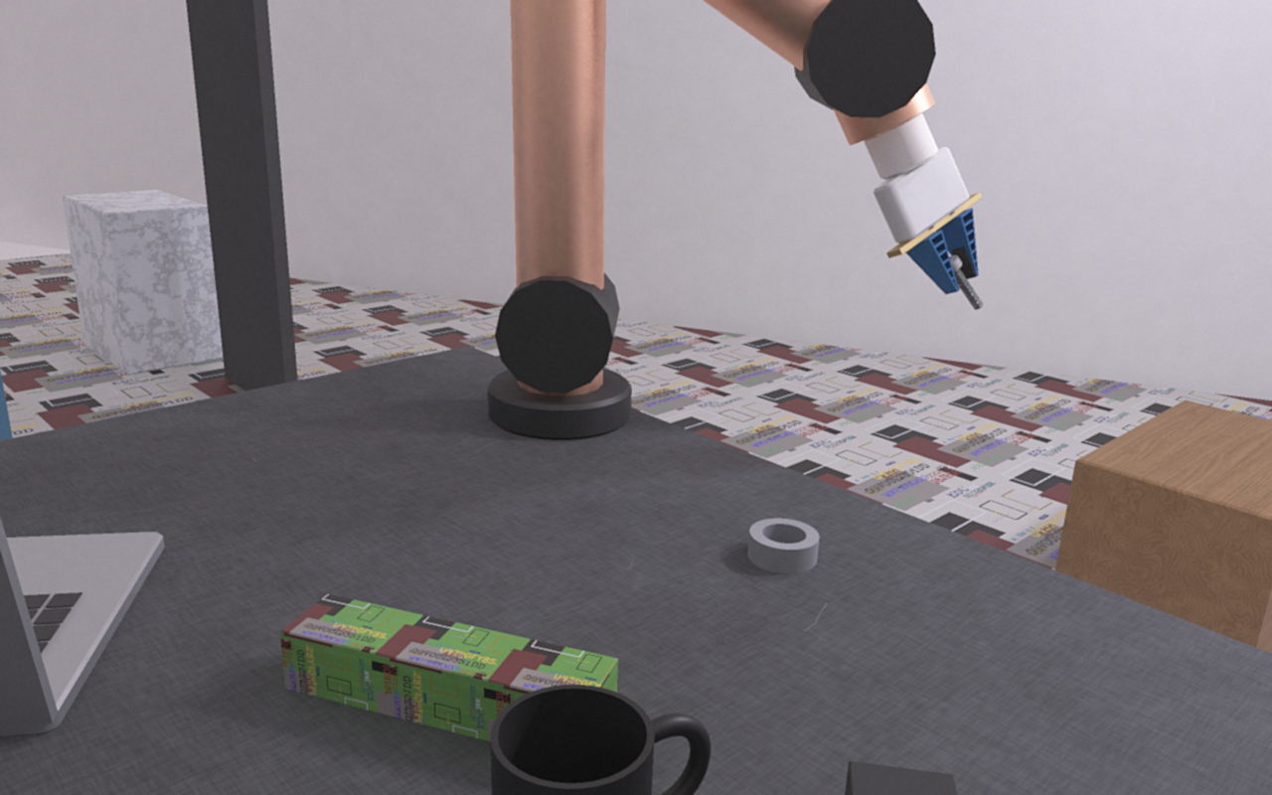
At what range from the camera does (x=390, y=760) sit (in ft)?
1.706

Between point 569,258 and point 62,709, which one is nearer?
point 62,709

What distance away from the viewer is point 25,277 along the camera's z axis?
408.4 centimetres

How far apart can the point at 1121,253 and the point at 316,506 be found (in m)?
2.944

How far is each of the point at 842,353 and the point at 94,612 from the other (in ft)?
9.853

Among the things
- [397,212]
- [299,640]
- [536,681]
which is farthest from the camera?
[397,212]

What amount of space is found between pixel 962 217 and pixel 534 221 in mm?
394

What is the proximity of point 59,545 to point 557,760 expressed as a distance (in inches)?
17.14

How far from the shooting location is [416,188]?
390.3cm

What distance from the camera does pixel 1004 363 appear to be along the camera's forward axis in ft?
10.935

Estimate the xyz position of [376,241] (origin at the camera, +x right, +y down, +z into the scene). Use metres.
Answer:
(-1.033, -0.618, 4.039)

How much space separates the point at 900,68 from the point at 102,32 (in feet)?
14.139

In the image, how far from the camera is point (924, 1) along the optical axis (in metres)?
3.099

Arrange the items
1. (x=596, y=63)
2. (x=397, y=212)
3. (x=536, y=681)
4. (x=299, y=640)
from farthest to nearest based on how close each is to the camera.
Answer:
(x=397, y=212) → (x=596, y=63) → (x=299, y=640) → (x=536, y=681)

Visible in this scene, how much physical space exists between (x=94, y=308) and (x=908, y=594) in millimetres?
3023

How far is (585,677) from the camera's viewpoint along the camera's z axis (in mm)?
529

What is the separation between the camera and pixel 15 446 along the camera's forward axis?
894 millimetres

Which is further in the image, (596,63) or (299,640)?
(596,63)

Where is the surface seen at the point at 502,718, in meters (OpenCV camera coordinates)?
(-0.057, 0.137, 0.434)

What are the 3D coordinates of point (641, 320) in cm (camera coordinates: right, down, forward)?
(2.0, -28.3, 373.9)

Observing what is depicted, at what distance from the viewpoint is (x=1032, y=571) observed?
0.735 meters

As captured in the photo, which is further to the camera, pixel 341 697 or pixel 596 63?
pixel 596 63

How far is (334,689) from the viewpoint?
0.561m
